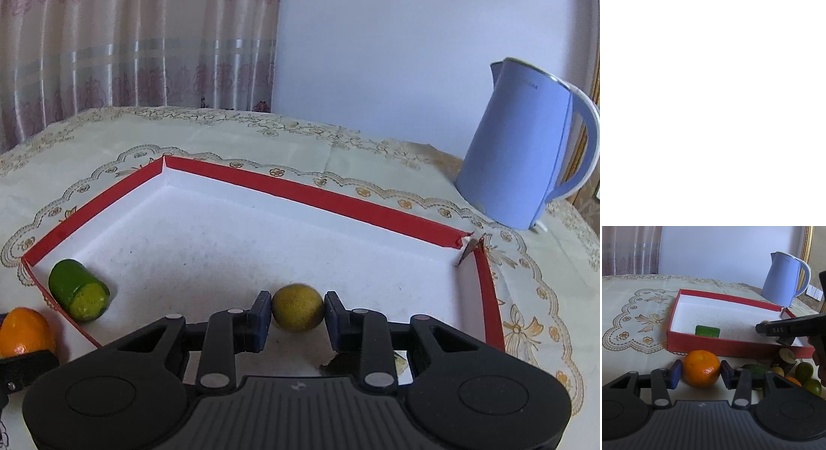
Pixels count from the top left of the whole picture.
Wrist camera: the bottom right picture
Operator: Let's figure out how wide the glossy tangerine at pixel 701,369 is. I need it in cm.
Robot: 3.9 centimetres, roughly.
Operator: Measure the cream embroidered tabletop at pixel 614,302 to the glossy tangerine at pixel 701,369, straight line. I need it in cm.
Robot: Somewhere around 29.4 centimetres.
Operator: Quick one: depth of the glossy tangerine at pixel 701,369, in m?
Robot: The glossy tangerine at pixel 701,369 sits about 0.130 metres away.
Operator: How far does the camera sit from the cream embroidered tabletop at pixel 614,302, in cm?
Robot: Roughly 28.9 centimetres.
